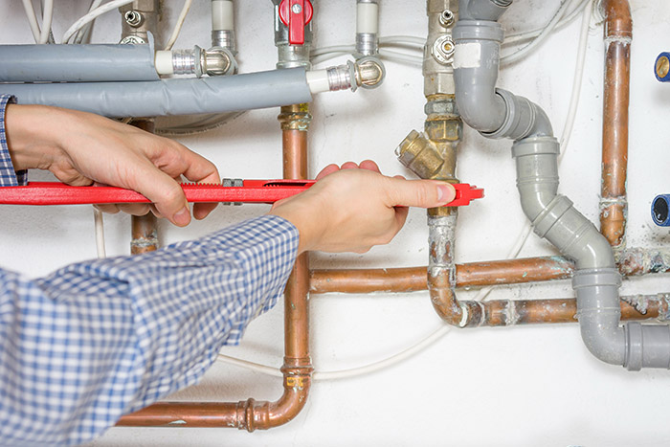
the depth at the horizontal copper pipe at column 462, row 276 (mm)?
Around 797 millimetres
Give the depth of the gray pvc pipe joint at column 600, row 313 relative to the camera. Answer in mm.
Around 750 millimetres
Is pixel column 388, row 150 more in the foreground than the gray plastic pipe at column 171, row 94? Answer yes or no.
No
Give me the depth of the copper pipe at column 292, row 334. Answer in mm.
Around 797 millimetres
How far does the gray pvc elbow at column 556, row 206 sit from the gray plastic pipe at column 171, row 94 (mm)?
Around 364 millimetres
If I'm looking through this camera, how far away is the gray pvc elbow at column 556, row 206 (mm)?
Around 758 millimetres
